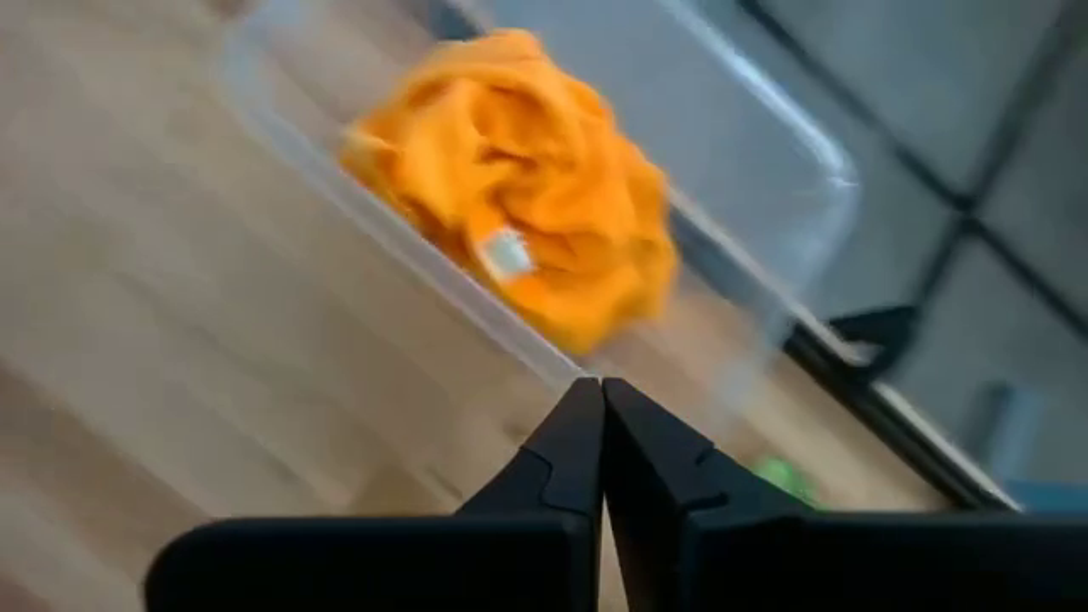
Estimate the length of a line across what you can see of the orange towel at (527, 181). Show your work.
Actual span ≈ 18.3 cm
Edges: (409, 74), (662, 304)
Apparent span = √((662 − 409)² + (304 − 74)²) = 342 px
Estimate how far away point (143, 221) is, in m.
0.32
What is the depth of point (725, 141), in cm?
31.7
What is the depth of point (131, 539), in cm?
28.8
